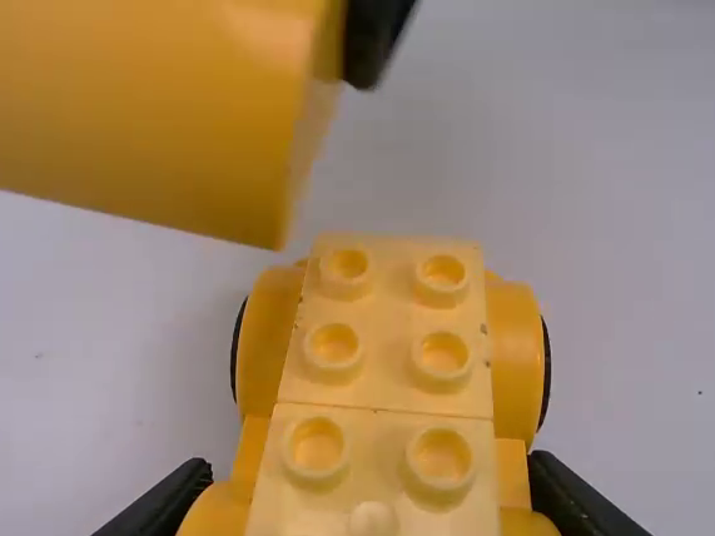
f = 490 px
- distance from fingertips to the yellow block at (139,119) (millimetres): 75
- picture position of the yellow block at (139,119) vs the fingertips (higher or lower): higher
